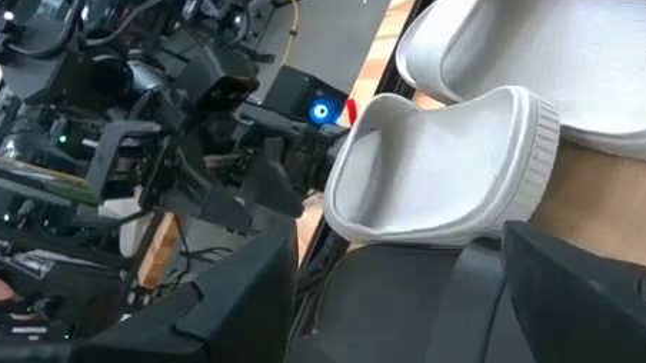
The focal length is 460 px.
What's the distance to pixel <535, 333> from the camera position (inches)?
3.5 inches
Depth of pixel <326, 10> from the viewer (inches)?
138.8 inches
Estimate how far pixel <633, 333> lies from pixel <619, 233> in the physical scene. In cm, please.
18.1 centimetres
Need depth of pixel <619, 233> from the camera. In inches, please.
8.3 inches
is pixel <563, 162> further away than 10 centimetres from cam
Yes
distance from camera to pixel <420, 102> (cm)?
63.2 centimetres
